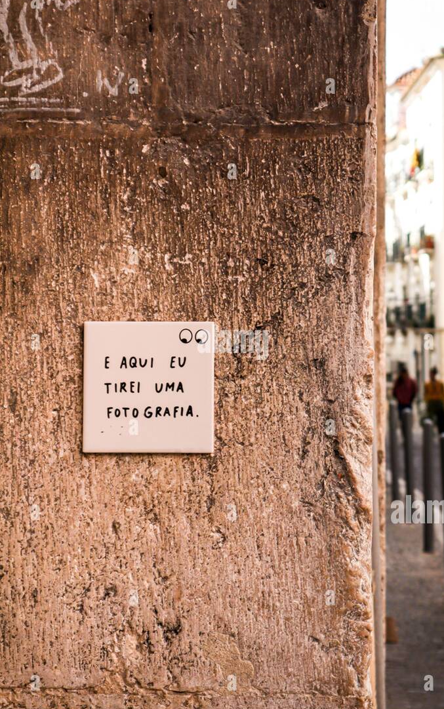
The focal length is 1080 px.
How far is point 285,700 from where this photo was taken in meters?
2.32

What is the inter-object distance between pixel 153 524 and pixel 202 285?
0.53m

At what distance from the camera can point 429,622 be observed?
6.55 metres

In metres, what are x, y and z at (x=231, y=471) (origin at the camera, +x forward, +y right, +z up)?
(2.35, 0.02, -0.25)

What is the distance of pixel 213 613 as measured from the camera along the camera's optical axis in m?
2.33

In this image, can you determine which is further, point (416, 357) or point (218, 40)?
point (416, 357)

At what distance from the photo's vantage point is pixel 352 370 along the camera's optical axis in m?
2.35

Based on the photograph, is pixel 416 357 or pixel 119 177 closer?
pixel 119 177

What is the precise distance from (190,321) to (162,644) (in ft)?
2.30

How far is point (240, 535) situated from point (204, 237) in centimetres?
65

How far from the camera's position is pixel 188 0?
2.36m

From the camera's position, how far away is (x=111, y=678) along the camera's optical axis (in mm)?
2336

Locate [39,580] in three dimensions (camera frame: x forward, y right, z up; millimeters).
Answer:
(2346, -395, -489)

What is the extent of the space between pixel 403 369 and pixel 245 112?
72.8 ft

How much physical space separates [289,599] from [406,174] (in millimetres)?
52061

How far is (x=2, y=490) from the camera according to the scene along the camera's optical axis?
7.73ft

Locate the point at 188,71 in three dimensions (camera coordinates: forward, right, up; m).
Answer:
(2.36, -0.07, 0.61)

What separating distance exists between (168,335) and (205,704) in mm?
798

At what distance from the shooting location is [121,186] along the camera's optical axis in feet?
7.73

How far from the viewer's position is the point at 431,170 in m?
47.0

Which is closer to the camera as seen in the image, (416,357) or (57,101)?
(57,101)
